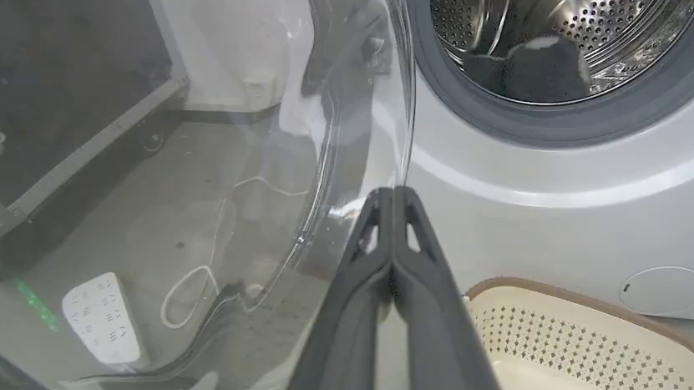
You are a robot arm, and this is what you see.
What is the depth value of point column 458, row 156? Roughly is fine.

51 centimetres.

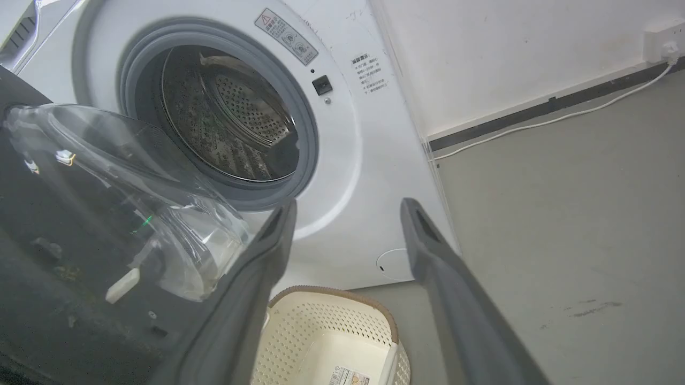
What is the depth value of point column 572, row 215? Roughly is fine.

56 centimetres.

